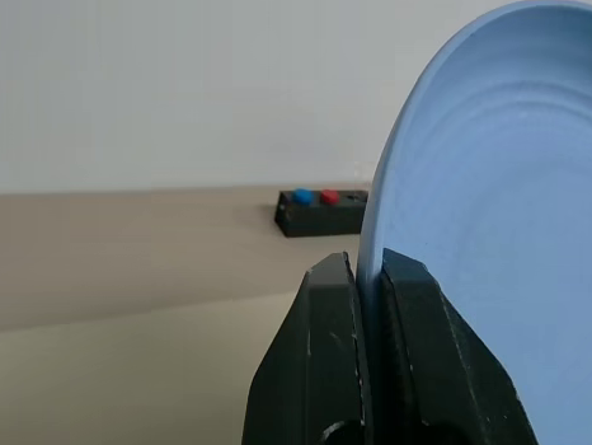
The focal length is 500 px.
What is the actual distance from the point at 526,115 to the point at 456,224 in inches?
1.96

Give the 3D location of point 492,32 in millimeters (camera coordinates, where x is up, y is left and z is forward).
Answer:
(52, -53, 134)

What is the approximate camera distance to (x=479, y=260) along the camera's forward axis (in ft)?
0.423

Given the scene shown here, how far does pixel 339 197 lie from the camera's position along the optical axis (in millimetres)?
581

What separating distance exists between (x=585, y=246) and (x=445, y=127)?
0.204 feet

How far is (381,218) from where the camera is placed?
8.7 cm

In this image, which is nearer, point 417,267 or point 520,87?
point 417,267

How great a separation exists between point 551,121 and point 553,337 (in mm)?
69

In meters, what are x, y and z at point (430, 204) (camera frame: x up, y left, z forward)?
(0.005, -0.033, 0.124)

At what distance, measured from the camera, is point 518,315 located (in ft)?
0.422

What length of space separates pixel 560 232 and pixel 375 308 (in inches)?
3.69

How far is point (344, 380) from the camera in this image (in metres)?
0.063

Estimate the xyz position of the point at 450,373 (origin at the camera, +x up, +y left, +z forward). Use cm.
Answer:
(-1.9, -2.0, 6.4)

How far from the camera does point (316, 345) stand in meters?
0.068

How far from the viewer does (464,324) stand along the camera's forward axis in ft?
0.229

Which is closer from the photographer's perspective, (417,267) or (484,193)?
(417,267)

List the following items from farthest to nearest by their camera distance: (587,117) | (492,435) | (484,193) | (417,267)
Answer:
(587,117) > (484,193) > (417,267) > (492,435)

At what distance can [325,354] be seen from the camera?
6.6 centimetres

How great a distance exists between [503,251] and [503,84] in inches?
1.95

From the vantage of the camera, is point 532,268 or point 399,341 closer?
point 399,341

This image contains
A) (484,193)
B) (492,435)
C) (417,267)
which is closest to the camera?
(492,435)

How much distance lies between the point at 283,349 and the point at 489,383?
27 millimetres

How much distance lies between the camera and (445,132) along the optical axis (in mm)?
130
